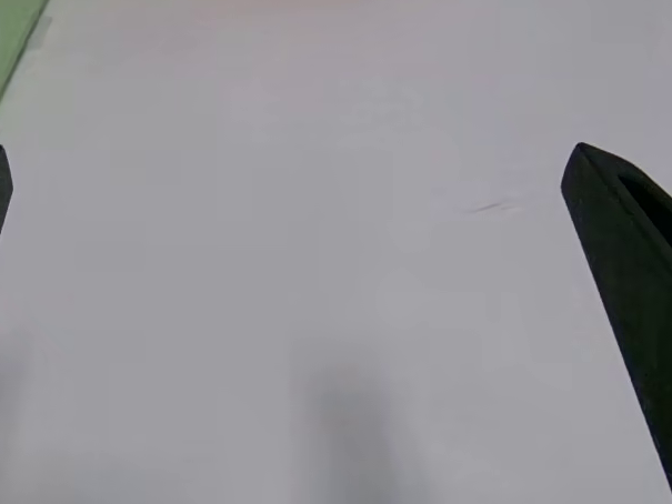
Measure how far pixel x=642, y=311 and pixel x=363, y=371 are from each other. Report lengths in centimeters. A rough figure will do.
12 cm.
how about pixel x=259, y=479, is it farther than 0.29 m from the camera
No.
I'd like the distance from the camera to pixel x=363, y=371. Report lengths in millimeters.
218 mm.
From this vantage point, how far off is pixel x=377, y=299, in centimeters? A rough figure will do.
24 cm.
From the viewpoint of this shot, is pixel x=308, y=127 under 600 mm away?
Yes.
